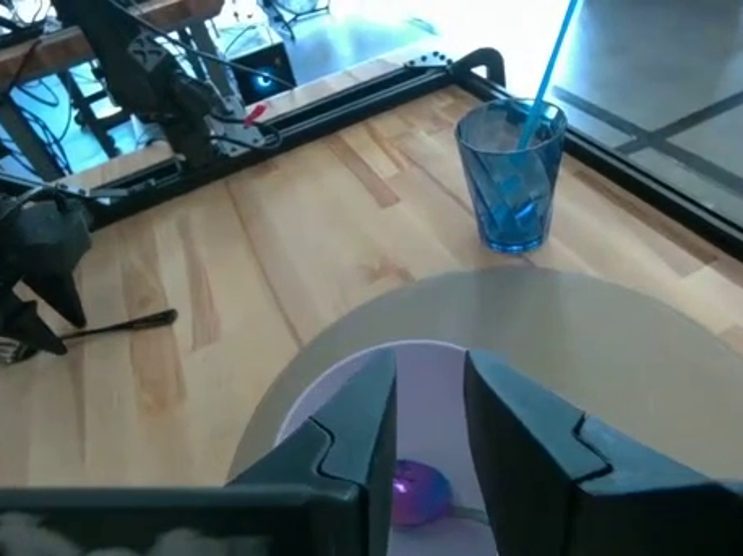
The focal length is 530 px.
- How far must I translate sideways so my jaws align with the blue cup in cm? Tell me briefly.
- 8.3 cm right.
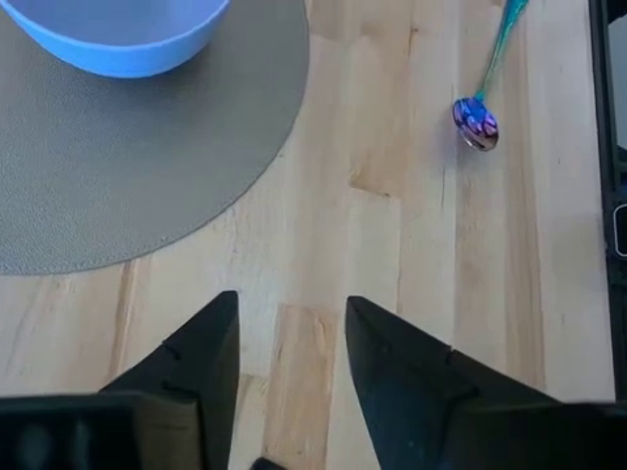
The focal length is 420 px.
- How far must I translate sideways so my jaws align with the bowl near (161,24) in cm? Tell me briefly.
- 8.1 cm left.
